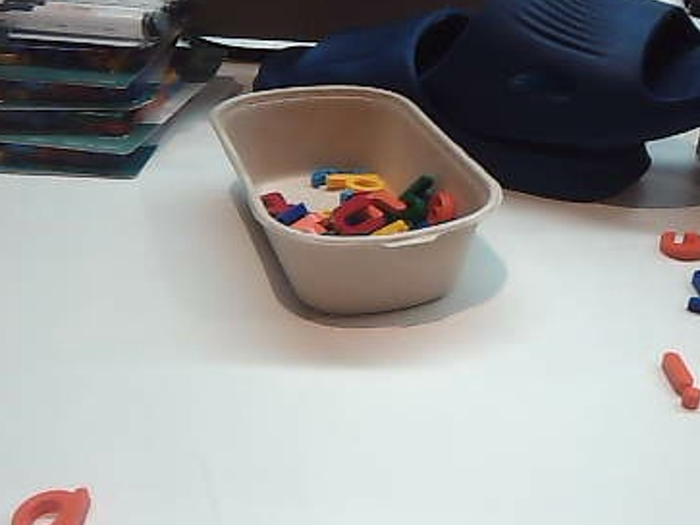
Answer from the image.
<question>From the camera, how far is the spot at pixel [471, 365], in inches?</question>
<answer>14.4 inches</answer>
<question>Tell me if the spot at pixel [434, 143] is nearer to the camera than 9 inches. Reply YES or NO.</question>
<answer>NO</answer>
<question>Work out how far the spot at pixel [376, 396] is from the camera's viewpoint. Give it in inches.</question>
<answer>13.8 inches</answer>
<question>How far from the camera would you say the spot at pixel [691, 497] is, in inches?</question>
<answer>11.7 inches</answer>
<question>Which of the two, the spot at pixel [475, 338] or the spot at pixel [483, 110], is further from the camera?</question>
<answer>the spot at pixel [483, 110]</answer>
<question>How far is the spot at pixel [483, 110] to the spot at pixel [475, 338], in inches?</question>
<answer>6.8 inches</answer>
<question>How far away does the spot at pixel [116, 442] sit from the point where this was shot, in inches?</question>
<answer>12.9 inches</answer>
